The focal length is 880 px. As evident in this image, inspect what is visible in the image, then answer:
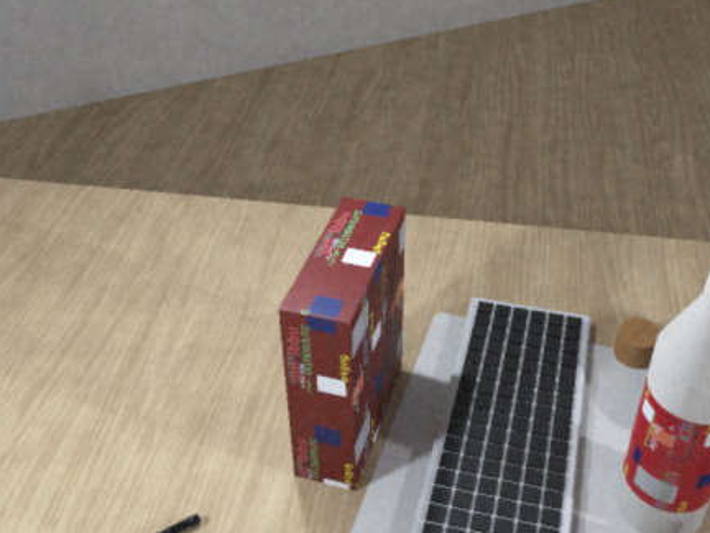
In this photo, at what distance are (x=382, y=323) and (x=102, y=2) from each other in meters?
2.237

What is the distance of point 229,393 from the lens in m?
0.884

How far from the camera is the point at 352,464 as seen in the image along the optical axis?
768mm

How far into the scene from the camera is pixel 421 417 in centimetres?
85.4

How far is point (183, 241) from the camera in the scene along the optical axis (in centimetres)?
107.5

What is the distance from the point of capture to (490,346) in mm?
902

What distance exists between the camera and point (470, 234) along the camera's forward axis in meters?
1.075

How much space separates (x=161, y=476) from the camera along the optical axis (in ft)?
2.658

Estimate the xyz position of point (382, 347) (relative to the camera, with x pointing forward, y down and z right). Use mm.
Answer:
(788, 72, 24)

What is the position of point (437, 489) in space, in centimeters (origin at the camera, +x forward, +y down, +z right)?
(76.9, 19.3, 7.2)

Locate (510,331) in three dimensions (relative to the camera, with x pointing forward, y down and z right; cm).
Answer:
(91.8, 6.8, 16.2)

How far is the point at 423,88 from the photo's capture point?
2917 millimetres

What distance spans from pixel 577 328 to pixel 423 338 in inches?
6.42

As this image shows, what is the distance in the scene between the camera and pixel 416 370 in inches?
35.47
